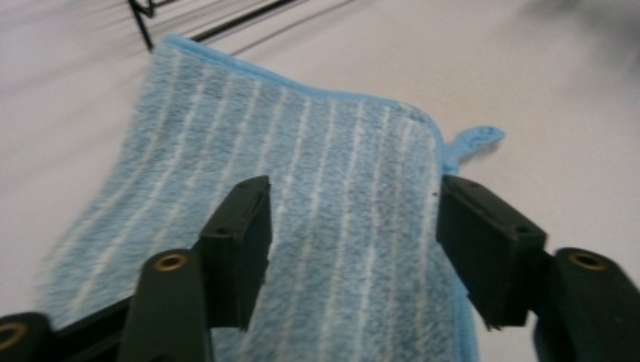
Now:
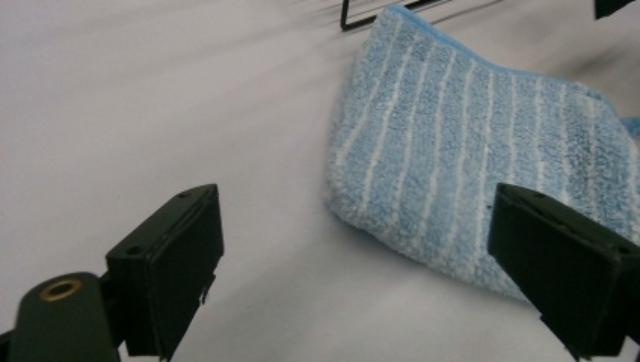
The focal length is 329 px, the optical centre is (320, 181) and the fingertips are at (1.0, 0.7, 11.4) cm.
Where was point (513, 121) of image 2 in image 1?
[324, 162]
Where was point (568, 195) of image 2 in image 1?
[375, 253]
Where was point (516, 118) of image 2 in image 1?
[328, 158]
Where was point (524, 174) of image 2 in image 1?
[324, 234]
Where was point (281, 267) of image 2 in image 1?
out of view
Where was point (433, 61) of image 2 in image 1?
[233, 97]
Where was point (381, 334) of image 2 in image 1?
out of view
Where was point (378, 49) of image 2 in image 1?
[150, 95]
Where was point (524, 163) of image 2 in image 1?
[325, 220]
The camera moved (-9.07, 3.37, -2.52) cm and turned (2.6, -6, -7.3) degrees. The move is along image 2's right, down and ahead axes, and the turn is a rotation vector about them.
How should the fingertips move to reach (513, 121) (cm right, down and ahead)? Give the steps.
In image 1: (324, 162)
Lens distortion: small
Without the rotation = (324, 162) rotated by (-2.6, 6, 7.3) degrees = (360, 180)
Disparity in x = 360 - 513 = -153 px
Pixels from centre = 360 - 320 = 40 px
Depth = (focal length * move right - pixels from centre * move ahead) / disparity = (329 * (-9.07) - 40 * (-2.52)) / (-153) = (-2984.03 - (-100.8)) / (-153) = -2883.23 / (-153) = 18.8 cm
Right of the camera ~ 11.2 cm
Down from the camera ~ -3.5 cm
Offset = (right, down, depth) - fingertips = (11.2, -3.5, 18.8) - (1.0, 0.7, 11.4) = (10.2, -4.2, 7.4) cm
If I closed now, would that point be between the fingertips? no
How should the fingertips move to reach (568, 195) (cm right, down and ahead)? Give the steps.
In image 1: (375, 253)
Lens distortion: small
Without the rotation = (375, 253) rotated by (-2.6, 6, 7.3) degrees = (401, 279)
Disparity in x = 401 - 568 = -167 px
Pixels from centre = 401 - 320 = 81 px
Depth = (focal length * move right - pixels from centre * move ahead) / disparity = (329 * (-9.07) - 81 * (-2.52)) / (-167) = (-2984.03 - (-204.12)) / (-167) = -2779.91 / (-167) = 16.6 cm
Right of the camera ~ 12.7 cm
Down from the camera ~ 0.7 cm
Offset = (right, down, depth) - fingertips = (12.7, 0.7, 16.6) - (1.0, 0.7, 11.4) = (11.7, 0.0, 5.2) cm
If I closed now, would that point be between the fingertips? no
